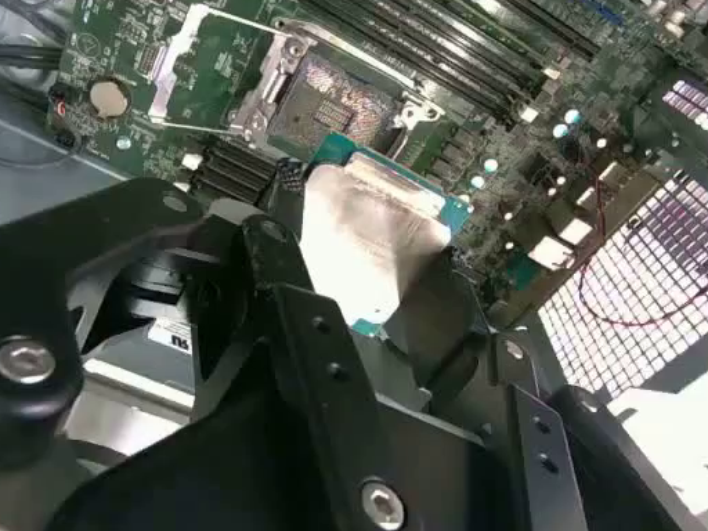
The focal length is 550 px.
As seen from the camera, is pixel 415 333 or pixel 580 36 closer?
pixel 415 333

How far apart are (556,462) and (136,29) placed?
0.932 ft

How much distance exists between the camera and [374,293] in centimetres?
15.7

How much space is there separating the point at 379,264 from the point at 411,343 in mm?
23

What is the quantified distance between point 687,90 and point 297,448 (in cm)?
29.1

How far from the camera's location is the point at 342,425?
0.069 metres

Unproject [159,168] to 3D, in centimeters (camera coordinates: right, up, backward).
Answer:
(-11.6, 5.8, -32.3)

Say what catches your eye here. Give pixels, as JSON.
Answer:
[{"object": "cpu cover", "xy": [177, 58]}]

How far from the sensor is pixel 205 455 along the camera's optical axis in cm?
6.4

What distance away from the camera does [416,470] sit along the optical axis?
0.255 feet

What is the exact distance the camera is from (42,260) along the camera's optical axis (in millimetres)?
72

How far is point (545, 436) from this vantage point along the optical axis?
0.091 meters

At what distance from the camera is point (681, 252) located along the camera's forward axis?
0.877 ft

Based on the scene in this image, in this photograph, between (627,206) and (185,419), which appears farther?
(627,206)

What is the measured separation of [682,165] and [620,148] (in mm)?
38

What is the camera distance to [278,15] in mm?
276

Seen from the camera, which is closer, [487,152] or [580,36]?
[580,36]

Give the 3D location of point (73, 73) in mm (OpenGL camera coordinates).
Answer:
(-152, 104, -290)
